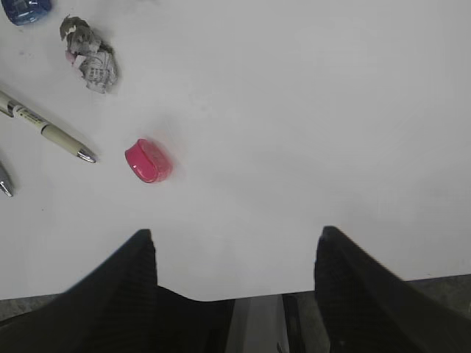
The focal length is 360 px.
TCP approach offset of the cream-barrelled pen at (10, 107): 233 mm
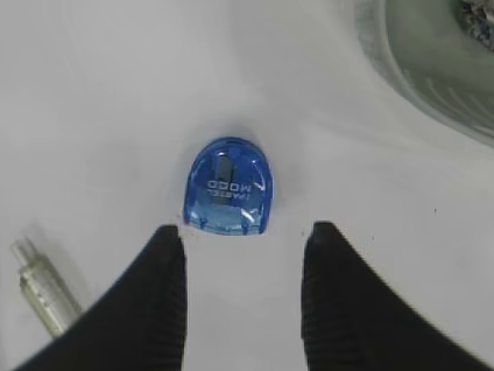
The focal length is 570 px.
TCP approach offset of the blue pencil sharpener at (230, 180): 106 mm
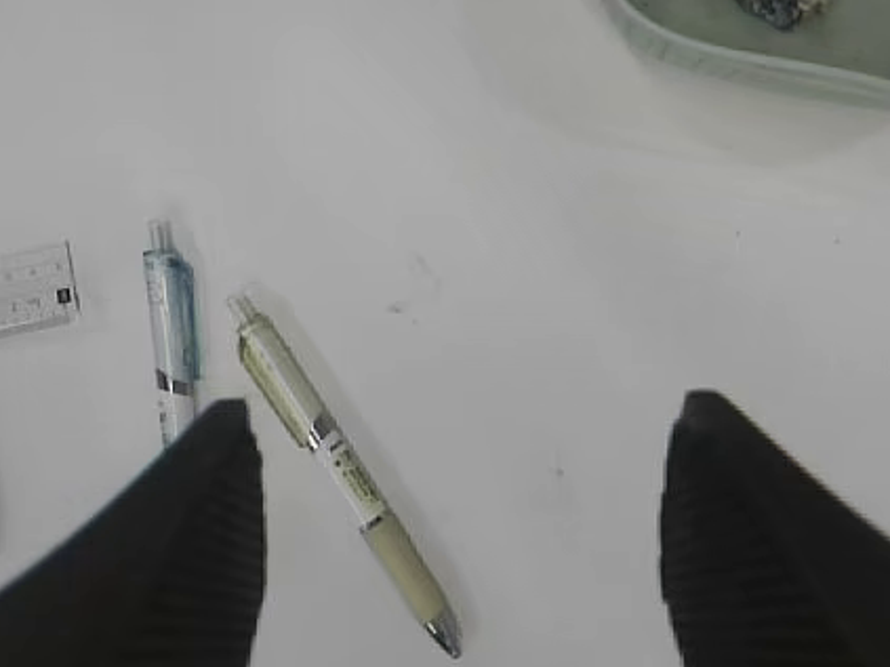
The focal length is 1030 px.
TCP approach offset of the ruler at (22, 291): 247 mm
